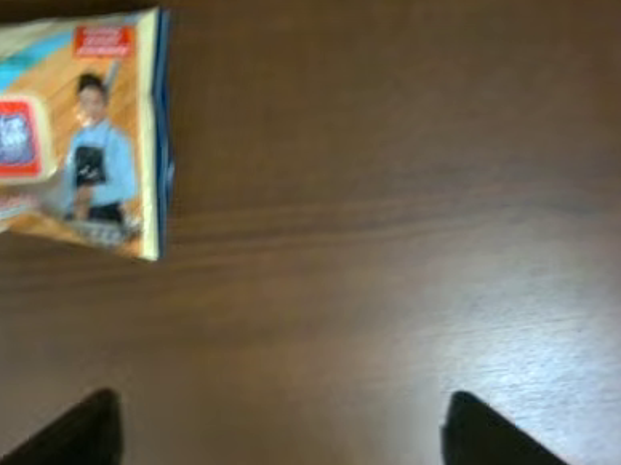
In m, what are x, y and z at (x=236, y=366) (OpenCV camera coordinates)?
(-0.051, 0.091, 0.350)

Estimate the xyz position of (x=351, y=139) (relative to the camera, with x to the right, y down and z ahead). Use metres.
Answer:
(0.025, -0.057, 0.321)

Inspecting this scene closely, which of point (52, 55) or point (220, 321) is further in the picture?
point (220, 321)

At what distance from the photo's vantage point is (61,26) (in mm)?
259

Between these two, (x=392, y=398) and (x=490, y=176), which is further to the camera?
(x=392, y=398)

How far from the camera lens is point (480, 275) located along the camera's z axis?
0.35m

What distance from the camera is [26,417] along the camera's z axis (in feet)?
1.14

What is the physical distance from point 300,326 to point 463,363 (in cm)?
11.6

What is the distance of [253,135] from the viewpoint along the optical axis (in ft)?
1.03

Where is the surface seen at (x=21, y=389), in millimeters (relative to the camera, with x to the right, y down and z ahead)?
(-197, 107, 342)

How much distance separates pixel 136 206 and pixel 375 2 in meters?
0.18

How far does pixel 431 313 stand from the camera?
35.3 cm

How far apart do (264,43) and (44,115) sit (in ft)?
0.43

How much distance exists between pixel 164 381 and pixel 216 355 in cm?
4.1

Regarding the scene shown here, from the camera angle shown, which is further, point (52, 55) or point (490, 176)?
point (490, 176)

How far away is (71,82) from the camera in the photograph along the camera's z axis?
0.855 feet

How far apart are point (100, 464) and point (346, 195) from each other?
26.0 centimetres

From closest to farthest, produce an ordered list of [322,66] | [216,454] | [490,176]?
[322,66]
[490,176]
[216,454]

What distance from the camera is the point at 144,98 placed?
267mm

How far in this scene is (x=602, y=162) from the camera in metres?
0.34

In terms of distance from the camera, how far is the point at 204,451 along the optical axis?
0.36 meters

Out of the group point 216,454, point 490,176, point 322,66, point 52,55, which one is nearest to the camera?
point 52,55

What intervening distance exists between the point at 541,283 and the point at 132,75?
0.29 meters
